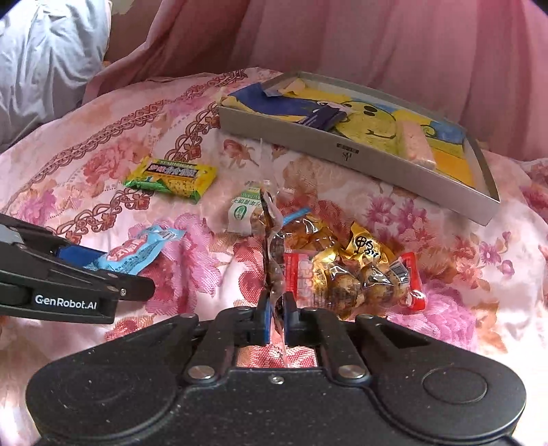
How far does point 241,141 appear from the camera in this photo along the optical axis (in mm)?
305

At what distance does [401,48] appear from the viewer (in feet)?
1.371

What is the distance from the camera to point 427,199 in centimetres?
24.3

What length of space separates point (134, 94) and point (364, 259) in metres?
0.550

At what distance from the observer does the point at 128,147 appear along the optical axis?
1.041 feet

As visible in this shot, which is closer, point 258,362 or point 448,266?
point 258,362

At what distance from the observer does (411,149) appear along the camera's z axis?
25.0 cm

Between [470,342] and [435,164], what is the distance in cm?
18.9

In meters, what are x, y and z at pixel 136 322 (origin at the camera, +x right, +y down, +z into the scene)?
(-0.108, 0.066, 0.167)

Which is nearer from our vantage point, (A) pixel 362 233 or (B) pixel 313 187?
(A) pixel 362 233

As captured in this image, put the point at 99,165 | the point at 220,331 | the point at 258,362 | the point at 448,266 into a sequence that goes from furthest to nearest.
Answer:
the point at 99,165 → the point at 448,266 → the point at 258,362 → the point at 220,331

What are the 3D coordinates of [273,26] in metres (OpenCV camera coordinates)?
(-0.010, -0.494, 0.454)

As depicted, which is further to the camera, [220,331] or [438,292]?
[438,292]

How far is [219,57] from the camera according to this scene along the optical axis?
578mm

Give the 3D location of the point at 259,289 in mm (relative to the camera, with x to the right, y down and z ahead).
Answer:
(-16, 44, 213)

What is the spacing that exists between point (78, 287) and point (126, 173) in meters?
0.246

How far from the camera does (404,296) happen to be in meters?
0.210

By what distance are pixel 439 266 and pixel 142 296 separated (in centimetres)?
27.7

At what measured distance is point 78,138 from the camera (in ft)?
1.053

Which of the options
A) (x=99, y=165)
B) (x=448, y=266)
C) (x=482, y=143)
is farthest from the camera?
(x=482, y=143)

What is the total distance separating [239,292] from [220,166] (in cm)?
16.6

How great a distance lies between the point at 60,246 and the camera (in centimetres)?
15.3

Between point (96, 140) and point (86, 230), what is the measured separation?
208mm
